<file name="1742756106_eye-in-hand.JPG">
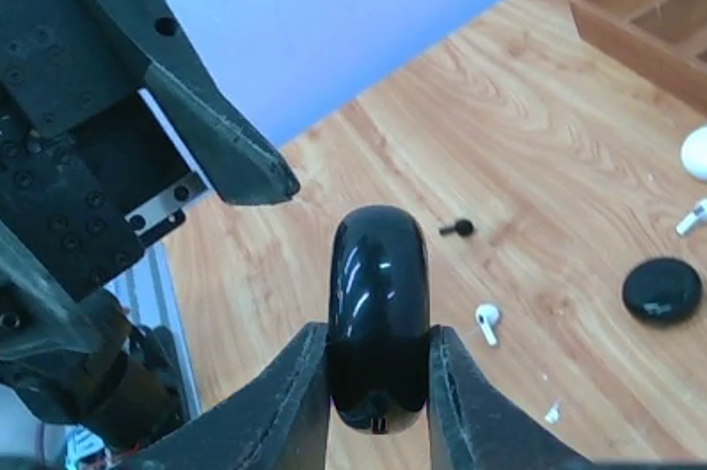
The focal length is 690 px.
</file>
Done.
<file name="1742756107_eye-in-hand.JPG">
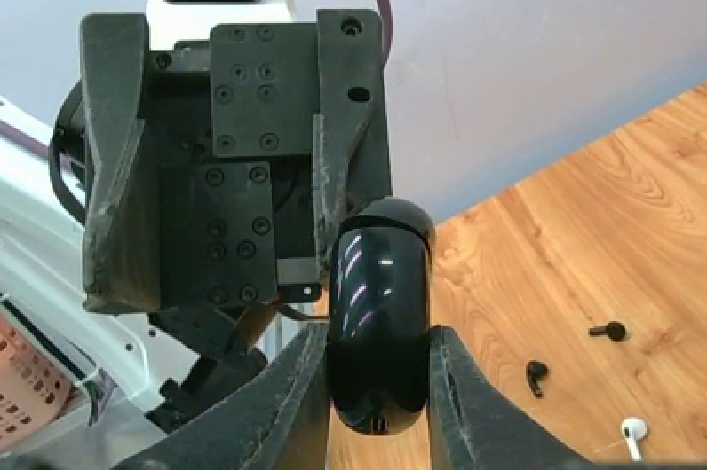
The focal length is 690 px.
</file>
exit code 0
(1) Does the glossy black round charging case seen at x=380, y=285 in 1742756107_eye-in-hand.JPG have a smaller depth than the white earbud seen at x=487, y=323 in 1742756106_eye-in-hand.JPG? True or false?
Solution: true
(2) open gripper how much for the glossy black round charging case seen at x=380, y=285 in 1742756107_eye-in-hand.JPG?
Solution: 1.9 cm
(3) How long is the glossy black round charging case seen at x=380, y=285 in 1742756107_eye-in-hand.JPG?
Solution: 4.8 cm
